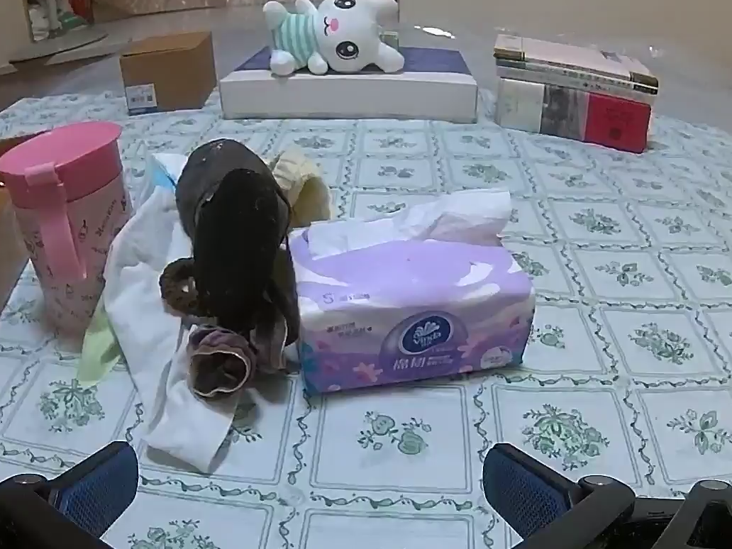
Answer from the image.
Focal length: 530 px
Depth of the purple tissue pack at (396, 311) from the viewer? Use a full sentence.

From where the picture was taken, the purple tissue pack at (396, 311) is about 10.8 inches away.

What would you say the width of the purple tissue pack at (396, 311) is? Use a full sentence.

The real width of the purple tissue pack at (396, 311) is roughly 3.1 inches.

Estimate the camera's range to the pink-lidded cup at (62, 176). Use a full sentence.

The camera is separated from the pink-lidded cup at (62, 176) by 11.6 inches.

